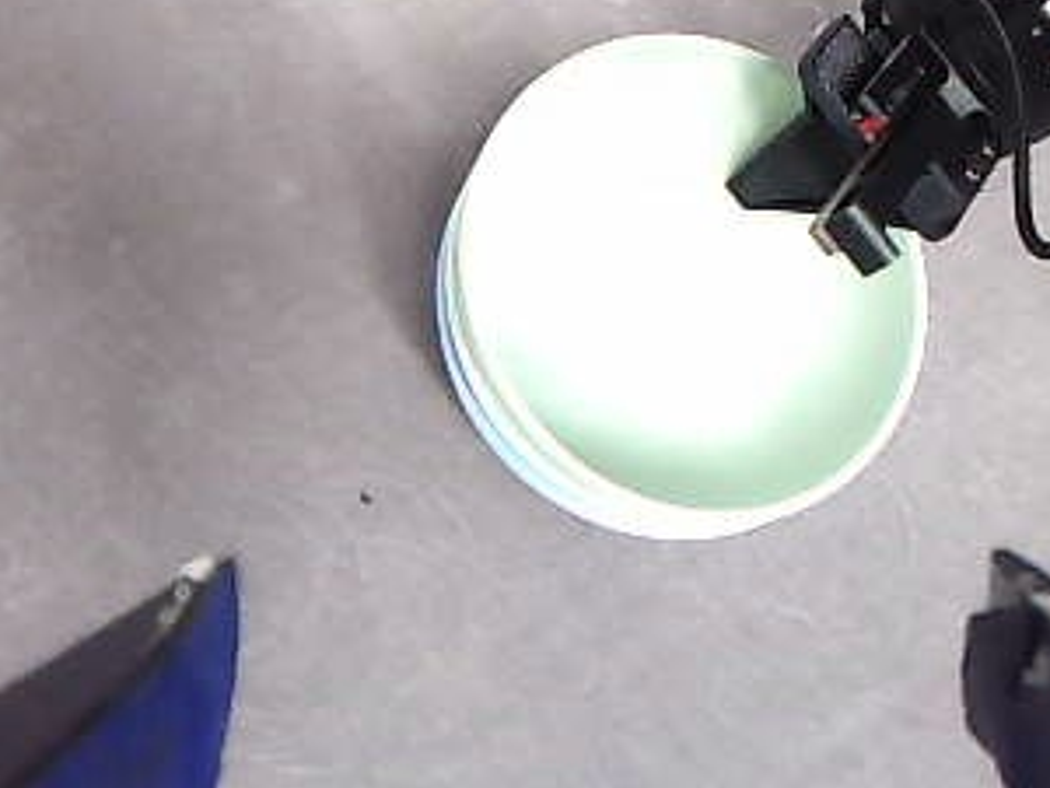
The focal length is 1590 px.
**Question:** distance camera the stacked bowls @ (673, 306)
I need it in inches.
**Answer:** 18 inches

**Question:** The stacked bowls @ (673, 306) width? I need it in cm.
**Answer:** 11 centimeters

